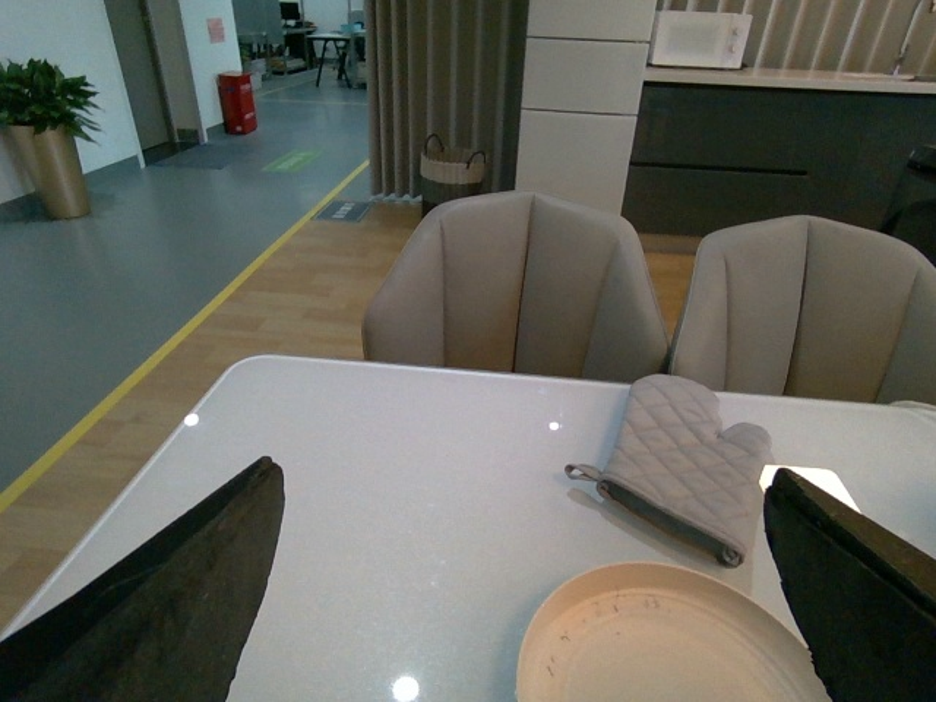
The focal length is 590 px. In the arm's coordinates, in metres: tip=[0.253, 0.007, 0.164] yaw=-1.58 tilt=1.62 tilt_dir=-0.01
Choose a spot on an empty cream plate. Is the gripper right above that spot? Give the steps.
Empty cream plate: at (658, 644)
Where the gripper would land: below the picture
Error right in the picture ≈ 0.145 m
Error up in the picture ≈ 0.208 m
Picture right, in the arm's axes = (cos(yaw), sin(yaw)) = (cos(-1.58), sin(-1.58)) = (-0.009, -1.000)
Picture up, in the arm's axes = (-sin(yaw), cos(yaw)) = (1.000, -0.009)
Move = error right × picture right + error up × picture up = 0.145 × (-0.009, -1.000) + 0.208 × (1.000, -0.009) = (0.207, -0.147) m
Target = tip + move = (0.253, 0.007) + (0.207, -0.147) = (0.460, -0.140) m
Distance to move = √(0.207² + (-0.147)²) = 0.254 m
Lined up (within 0.02 m)? 0.254 ≥ 0.02, so no
